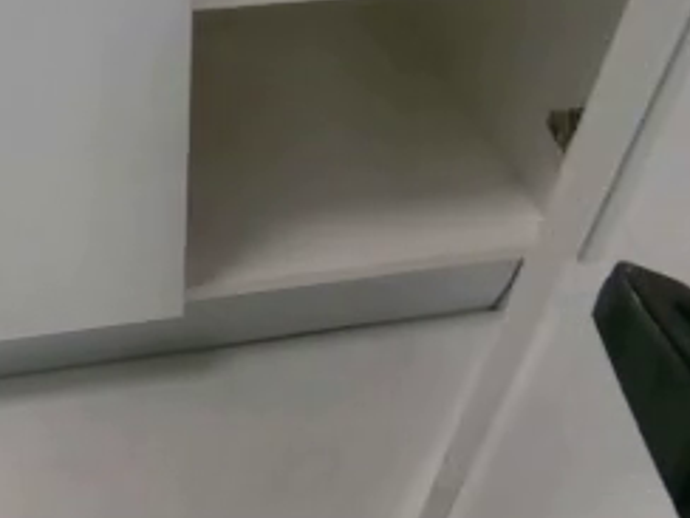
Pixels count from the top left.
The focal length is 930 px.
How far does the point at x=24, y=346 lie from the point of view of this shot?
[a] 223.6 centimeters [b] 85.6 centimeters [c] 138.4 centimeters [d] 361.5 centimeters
[b]
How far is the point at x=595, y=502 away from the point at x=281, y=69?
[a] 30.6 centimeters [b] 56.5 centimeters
[b]
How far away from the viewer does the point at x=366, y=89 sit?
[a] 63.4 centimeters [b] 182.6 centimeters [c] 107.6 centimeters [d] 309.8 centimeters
[c]
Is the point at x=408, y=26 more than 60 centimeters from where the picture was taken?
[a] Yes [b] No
[a]
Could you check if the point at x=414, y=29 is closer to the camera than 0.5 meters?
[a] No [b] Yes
[a]
